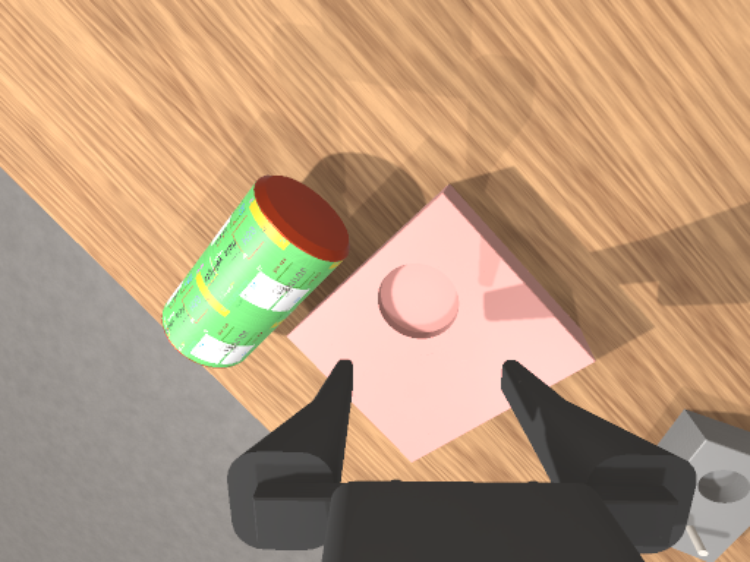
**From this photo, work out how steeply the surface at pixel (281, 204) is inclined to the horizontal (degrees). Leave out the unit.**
89

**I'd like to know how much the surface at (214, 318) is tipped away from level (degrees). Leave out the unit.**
8

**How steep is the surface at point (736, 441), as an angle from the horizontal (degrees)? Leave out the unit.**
90

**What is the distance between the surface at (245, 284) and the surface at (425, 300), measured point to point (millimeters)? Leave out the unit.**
102

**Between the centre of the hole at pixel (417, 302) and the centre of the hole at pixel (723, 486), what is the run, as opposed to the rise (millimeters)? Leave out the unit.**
206

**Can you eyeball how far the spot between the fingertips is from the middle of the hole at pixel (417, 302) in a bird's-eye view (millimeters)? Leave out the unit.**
17

